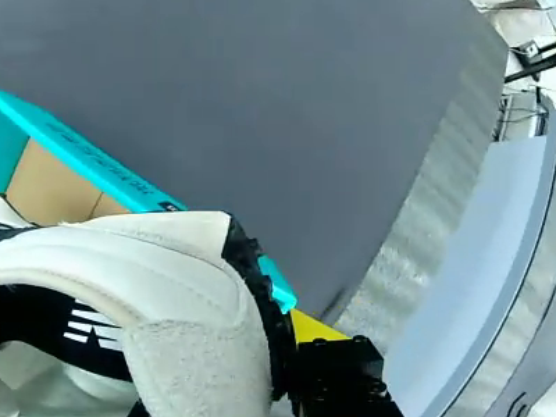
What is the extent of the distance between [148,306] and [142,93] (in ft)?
1.072

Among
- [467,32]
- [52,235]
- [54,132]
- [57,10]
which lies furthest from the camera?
[467,32]

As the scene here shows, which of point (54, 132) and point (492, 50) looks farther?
point (492, 50)

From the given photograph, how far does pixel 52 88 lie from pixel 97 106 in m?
0.088

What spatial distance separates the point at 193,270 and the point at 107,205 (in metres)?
0.292

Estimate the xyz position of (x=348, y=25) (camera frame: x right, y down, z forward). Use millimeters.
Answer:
(106, -266, 361)

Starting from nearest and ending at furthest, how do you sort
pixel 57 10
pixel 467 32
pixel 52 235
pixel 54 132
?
pixel 52 235 < pixel 54 132 < pixel 57 10 < pixel 467 32

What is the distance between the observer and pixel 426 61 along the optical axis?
390mm

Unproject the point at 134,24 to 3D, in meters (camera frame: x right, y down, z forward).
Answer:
(-0.192, -0.247, 0.303)

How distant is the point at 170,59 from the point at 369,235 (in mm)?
348

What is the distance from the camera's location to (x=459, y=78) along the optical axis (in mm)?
407

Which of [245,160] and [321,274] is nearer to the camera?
[245,160]

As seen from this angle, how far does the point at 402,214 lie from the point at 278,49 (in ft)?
0.929

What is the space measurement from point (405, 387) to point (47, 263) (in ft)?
2.645

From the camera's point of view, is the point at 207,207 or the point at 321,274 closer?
the point at 207,207

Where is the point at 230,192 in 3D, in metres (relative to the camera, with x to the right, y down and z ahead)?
(-0.057, -0.019, 0.344)

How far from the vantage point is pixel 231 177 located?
343 millimetres

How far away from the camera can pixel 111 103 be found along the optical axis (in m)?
0.307

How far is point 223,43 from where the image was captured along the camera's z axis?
330 mm

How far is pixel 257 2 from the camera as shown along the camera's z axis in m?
0.334

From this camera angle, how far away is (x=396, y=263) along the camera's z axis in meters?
0.396

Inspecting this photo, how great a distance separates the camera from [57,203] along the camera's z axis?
0.296 meters

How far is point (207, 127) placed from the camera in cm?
33.4
